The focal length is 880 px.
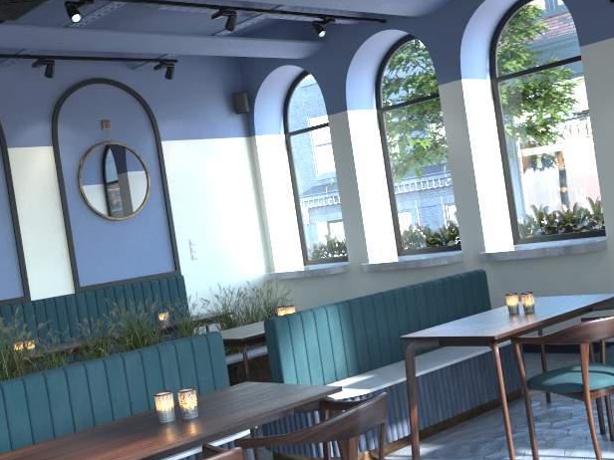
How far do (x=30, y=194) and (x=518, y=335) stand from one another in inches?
224

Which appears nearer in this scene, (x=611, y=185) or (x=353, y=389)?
(x=353, y=389)

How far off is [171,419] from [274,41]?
6234 millimetres

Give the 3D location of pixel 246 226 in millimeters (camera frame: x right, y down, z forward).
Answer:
(-729, -42, 10795)

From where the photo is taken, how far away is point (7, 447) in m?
4.29

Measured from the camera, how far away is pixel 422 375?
572cm

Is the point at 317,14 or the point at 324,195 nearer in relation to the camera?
the point at 317,14

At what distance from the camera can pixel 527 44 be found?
8.48 metres

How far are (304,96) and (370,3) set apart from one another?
3.01 m

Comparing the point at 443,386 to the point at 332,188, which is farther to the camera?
the point at 332,188

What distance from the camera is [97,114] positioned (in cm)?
960

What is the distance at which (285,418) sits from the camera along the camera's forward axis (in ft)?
18.1

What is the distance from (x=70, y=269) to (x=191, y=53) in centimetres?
254

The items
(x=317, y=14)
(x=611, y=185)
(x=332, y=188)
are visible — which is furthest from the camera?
(x=332, y=188)

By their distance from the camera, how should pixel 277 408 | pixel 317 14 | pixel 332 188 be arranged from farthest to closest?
pixel 332 188, pixel 317 14, pixel 277 408

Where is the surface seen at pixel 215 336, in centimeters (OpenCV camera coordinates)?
(-53, 62, 516)

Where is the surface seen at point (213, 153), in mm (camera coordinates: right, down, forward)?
(-1102, -905, 10576)

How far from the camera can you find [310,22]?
996cm

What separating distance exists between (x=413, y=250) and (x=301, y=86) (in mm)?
2590

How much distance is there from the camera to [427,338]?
199 inches

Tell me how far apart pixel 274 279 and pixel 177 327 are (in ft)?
8.74

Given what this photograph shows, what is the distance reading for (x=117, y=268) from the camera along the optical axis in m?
9.58

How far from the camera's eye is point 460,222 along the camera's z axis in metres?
8.69
